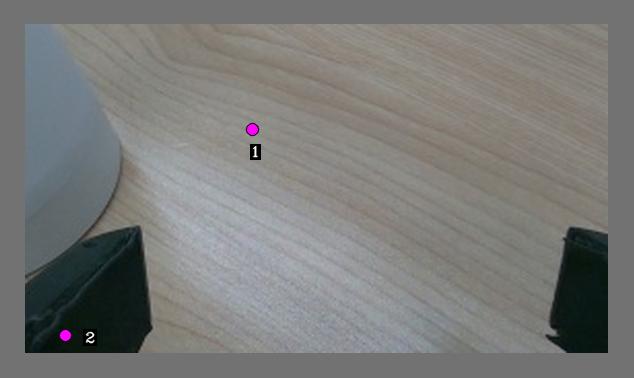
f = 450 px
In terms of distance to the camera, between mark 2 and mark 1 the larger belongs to mark 1.
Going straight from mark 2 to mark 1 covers 117 millimetres.
